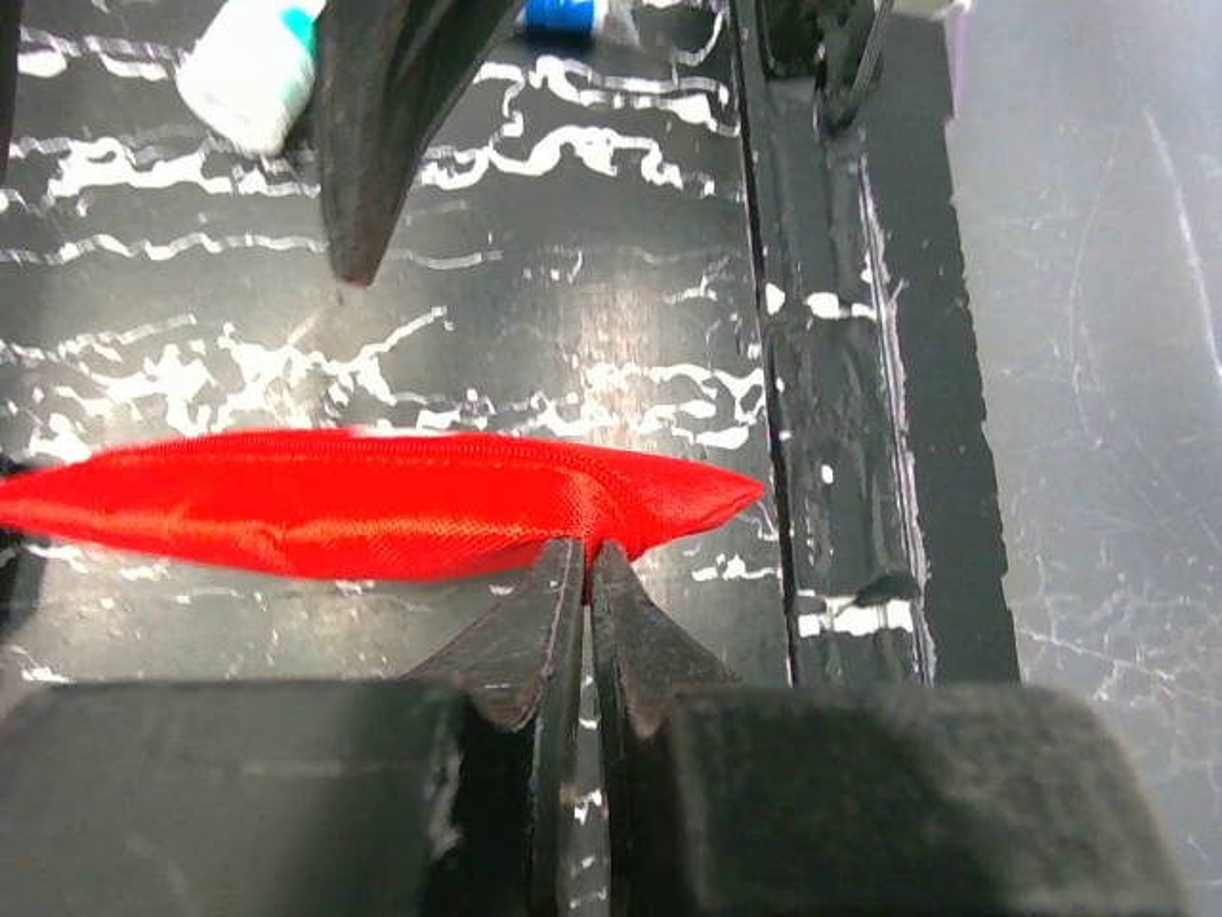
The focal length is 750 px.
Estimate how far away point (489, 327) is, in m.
0.354
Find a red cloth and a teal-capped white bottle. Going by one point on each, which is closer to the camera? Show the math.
Red cloth: pixel (316, 505), depth ≈ 16.6 cm
Teal-capped white bottle: pixel (243, 81), depth ≈ 31.0 cm
Comparison: 16.6 < 31.0
Closer: red cloth
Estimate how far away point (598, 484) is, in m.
0.150
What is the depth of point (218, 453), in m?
0.186
